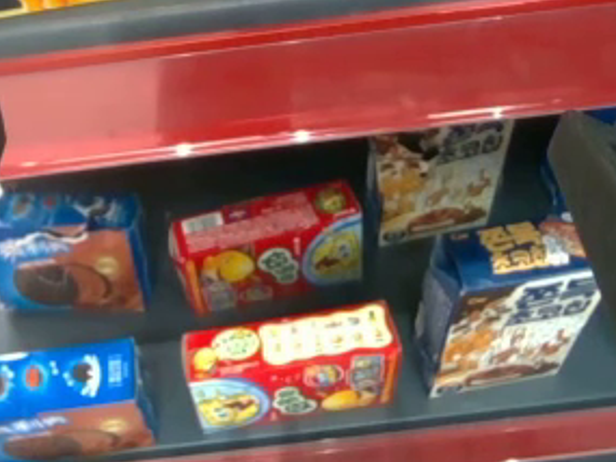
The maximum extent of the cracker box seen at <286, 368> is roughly 14.0 centimetres.
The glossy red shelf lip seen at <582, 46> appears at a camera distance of 22.9 centimetres.
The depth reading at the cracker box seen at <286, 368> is 46.3 centimetres.
